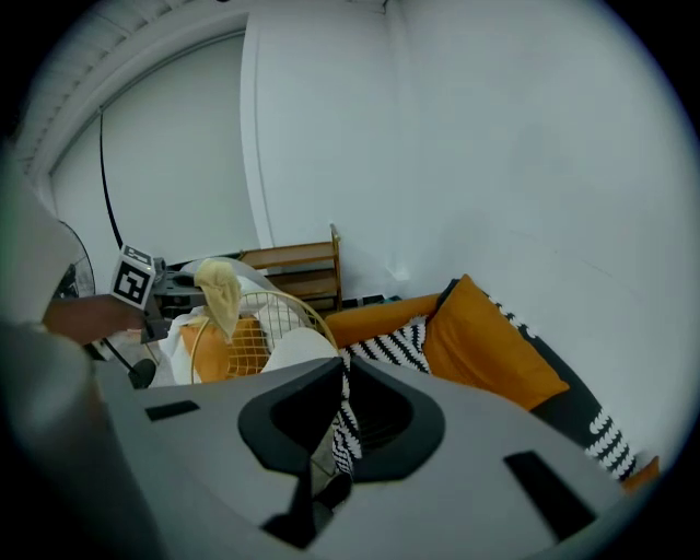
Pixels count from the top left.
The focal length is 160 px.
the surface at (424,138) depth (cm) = 79
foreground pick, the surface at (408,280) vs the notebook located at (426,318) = Notebook not visible.
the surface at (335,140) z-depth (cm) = 92
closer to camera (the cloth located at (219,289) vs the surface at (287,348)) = cloth located at (219,289)
